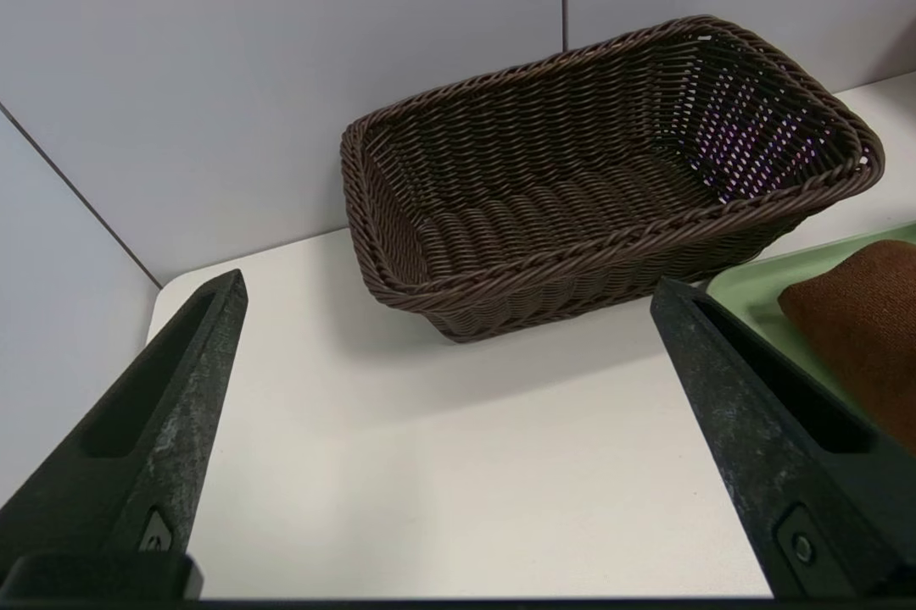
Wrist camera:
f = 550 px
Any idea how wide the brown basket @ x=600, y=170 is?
18.8cm

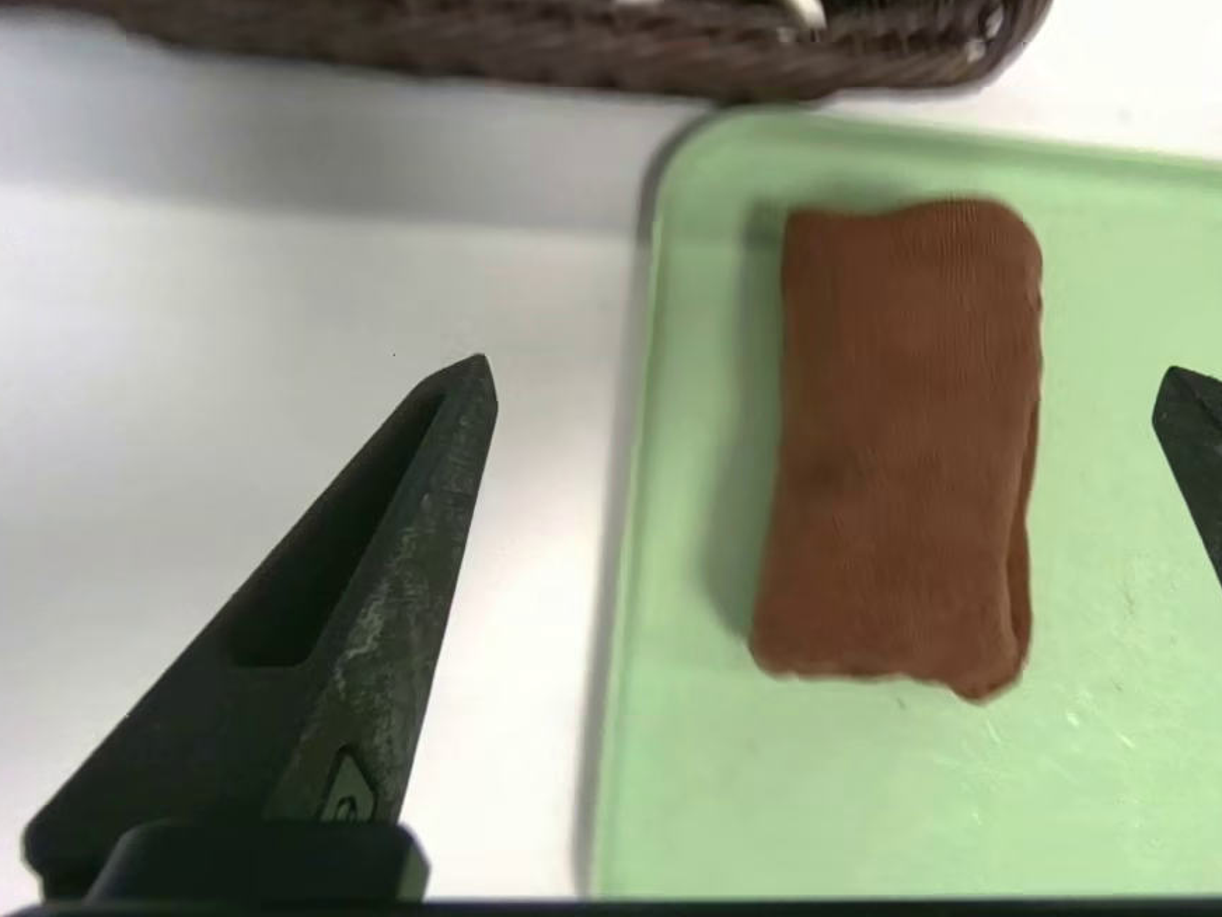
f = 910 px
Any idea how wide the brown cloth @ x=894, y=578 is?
6.7cm

